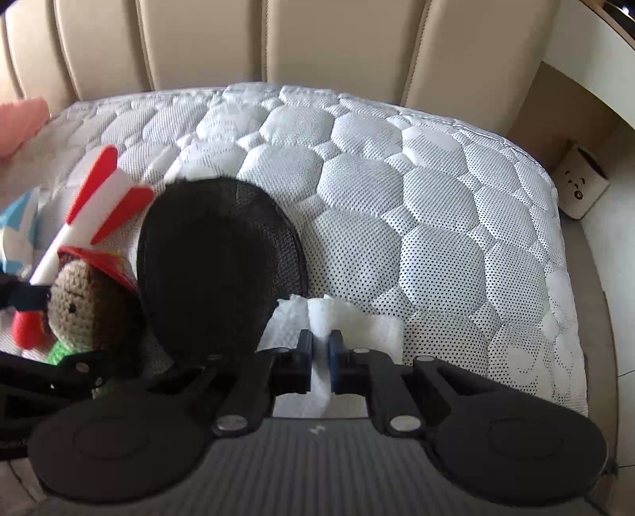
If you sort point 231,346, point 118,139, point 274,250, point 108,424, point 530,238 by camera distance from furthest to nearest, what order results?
point 118,139 > point 530,238 > point 274,250 > point 231,346 > point 108,424

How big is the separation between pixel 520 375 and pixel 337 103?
30.8cm

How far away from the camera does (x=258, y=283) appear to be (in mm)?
167

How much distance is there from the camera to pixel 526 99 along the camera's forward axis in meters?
0.285

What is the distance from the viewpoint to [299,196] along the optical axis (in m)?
0.219

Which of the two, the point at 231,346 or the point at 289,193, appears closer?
the point at 231,346

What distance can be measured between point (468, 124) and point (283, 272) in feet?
0.962

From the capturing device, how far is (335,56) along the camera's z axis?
0.919 ft

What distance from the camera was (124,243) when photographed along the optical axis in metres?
0.188

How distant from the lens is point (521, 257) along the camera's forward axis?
0.680 feet

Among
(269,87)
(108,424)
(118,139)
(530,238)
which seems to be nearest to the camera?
(108,424)

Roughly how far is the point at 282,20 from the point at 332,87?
0.110 m

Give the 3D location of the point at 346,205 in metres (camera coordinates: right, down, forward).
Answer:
(0.017, -0.050, 0.217)

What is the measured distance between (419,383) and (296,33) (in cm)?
36.0

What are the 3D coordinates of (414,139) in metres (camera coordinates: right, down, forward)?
(0.091, -0.131, 0.264)

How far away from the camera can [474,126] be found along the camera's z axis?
295mm

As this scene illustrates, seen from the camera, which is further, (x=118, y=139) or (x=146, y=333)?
(x=118, y=139)

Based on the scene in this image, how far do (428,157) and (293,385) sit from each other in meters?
0.244

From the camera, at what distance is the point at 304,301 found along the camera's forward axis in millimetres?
166

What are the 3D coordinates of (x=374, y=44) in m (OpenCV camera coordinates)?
(0.058, -0.260, 0.261)

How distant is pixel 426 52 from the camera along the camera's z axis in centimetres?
25.8

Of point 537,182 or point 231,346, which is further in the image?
point 537,182

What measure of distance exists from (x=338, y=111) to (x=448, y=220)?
0.163m
